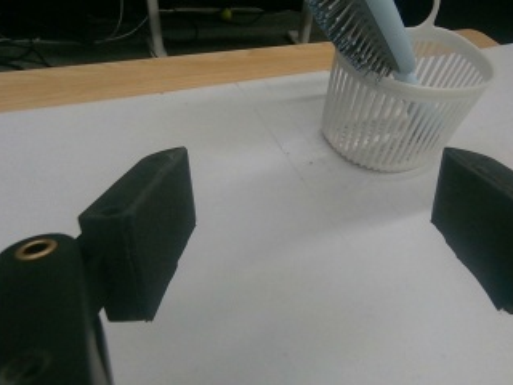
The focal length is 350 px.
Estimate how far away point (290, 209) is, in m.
0.28
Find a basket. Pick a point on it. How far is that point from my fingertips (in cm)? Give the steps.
Where the fingertips would meet: pixel (312, 177), depth ≈ 10.8 cm
Basket: pixel (391, 119), depth ≈ 27.2 cm
Forward = object depth - fingertip depth = 27.2 - 10.8 = 16.4 cm
Right of the fingertips ≈ 7.0 cm
Down from the fingertips ≈ -5.3 cm
Distance = √(forward² + right² + down²) = √(16.4² + 7.0² + (-5.3)²) = 18.6 cm
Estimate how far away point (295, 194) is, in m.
0.29
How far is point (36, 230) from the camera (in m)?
0.23
